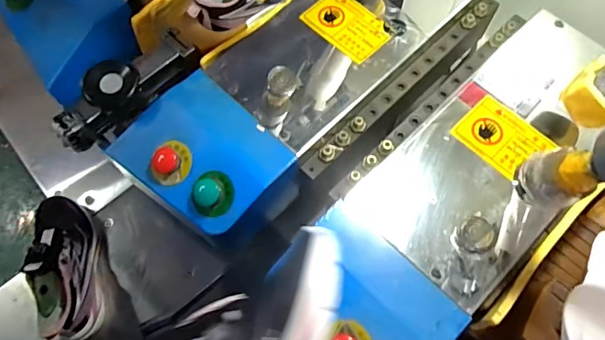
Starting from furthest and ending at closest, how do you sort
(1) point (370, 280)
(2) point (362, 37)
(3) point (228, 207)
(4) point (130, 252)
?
(4) point (130, 252)
(2) point (362, 37)
(3) point (228, 207)
(1) point (370, 280)

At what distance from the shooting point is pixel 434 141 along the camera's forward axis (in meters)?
0.58

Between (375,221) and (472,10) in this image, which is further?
(472,10)

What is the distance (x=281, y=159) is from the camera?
0.57 m

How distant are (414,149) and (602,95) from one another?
207 mm

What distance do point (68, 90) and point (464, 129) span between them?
1.926ft

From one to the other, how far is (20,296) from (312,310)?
25.27 inches

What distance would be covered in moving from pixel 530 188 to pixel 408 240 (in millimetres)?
150

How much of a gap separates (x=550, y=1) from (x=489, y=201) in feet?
1.64

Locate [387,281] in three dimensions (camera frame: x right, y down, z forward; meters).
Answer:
(0.096, 0.126, 0.509)

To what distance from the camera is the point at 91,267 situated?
72.1 cm

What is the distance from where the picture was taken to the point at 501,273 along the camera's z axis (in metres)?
0.51

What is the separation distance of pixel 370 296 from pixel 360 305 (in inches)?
0.66

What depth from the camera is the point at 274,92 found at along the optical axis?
71.7 cm

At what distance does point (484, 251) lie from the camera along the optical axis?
1.709 ft

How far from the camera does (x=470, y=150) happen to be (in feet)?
1.87

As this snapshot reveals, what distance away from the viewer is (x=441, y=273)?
513 mm

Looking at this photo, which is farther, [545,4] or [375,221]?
[545,4]

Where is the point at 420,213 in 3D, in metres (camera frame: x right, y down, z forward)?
(0.141, 0.052, 0.542)

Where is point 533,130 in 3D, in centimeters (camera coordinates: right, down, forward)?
(29.5, -5.1, 58.1)

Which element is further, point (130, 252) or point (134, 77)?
point (130, 252)

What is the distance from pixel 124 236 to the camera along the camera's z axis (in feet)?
2.59

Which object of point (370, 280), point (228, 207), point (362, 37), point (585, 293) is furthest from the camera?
point (362, 37)
